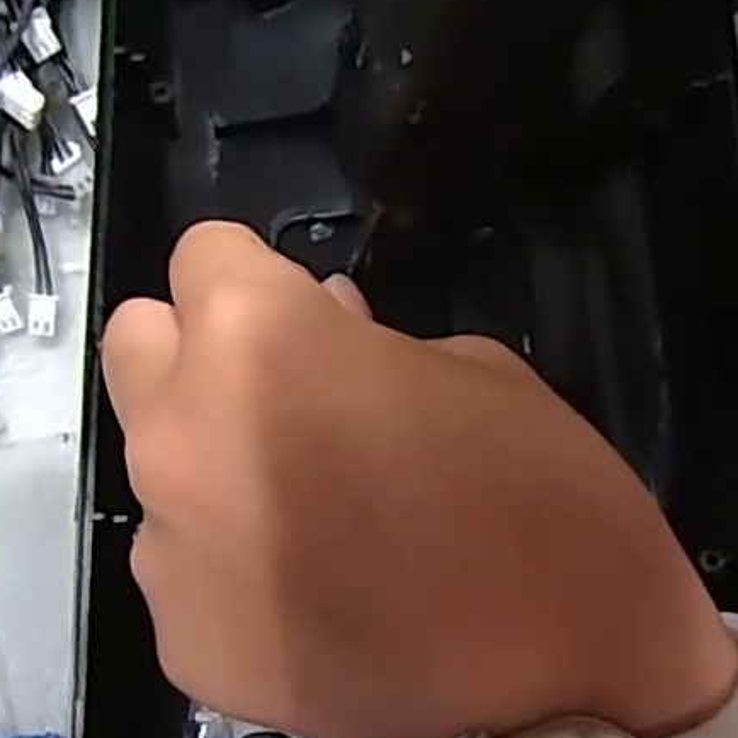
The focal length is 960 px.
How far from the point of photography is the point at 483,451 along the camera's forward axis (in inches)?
5.66

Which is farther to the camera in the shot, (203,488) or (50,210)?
(50,210)

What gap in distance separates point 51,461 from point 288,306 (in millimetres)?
103

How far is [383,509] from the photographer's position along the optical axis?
138 mm

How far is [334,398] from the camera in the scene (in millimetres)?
143

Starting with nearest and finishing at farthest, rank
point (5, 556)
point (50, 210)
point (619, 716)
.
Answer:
1. point (619, 716)
2. point (5, 556)
3. point (50, 210)

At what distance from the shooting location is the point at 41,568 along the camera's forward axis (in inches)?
8.25

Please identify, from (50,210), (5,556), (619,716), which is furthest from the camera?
(50,210)

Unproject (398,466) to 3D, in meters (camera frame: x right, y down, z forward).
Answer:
(0.004, 0.014, 0.139)

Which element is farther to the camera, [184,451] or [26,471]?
[26,471]

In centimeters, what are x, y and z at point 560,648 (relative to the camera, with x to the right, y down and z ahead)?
(2.7, 4.0, 13.6)

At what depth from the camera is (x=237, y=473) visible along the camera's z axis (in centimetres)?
14.2

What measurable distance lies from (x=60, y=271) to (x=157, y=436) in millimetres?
109

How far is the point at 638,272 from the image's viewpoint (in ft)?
0.822

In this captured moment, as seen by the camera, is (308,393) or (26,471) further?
(26,471)

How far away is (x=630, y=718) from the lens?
0.437 feet

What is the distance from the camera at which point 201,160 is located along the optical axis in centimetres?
24.4

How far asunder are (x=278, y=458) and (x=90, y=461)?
0.189 ft

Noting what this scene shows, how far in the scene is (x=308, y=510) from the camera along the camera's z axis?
0.458 feet

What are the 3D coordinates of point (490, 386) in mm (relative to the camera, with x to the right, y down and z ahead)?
(19, 3, 157)

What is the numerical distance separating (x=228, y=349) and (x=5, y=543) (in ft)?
0.332

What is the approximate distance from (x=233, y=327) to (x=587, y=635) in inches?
2.69
